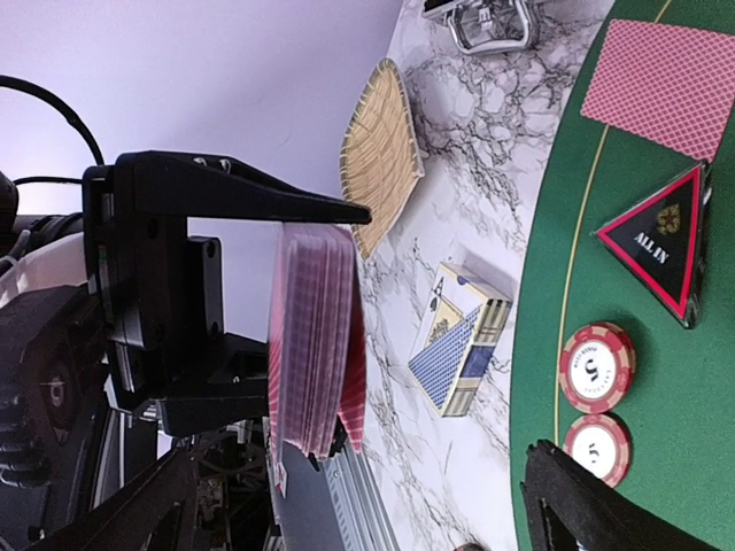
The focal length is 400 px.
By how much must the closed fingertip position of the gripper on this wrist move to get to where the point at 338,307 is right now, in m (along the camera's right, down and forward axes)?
(-0.006, -0.044, -0.001)

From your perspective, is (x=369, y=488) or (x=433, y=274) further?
(x=369, y=488)

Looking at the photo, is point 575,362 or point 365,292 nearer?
point 575,362

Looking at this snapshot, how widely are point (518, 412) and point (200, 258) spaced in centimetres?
19.1

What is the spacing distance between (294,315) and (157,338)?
0.078m

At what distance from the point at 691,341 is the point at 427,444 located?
22.2cm

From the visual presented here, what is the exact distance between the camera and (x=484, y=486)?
224 mm

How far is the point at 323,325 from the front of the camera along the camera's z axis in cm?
9.2

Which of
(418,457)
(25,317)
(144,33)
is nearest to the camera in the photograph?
(25,317)

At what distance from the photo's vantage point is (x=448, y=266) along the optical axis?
10.82 inches

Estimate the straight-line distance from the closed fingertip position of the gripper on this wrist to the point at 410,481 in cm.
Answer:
25.3

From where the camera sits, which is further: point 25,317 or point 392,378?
point 392,378

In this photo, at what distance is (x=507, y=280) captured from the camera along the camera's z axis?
0.241 m

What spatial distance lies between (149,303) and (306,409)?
0.073m

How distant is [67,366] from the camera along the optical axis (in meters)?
0.075

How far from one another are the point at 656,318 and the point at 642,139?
8.5 cm

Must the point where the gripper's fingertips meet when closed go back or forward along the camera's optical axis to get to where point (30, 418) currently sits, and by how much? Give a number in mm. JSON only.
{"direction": "back", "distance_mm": 37}

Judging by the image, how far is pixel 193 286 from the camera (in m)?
0.165

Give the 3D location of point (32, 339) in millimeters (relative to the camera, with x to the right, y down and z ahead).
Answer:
(-67, 14, 62)

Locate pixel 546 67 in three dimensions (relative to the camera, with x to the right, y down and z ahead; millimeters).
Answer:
(124, -135, 216)

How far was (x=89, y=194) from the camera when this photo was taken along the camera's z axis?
11.6cm

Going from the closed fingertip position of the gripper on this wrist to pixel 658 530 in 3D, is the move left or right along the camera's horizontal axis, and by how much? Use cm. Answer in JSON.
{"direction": "right", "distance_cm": 5.4}

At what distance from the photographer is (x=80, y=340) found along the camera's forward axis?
0.082 m

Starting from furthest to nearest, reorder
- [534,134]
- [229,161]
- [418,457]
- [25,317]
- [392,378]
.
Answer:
[392,378] > [418,457] > [534,134] > [229,161] > [25,317]

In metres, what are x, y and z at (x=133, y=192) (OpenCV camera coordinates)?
(-0.073, -0.026, 0.113)

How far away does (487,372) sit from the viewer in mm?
245
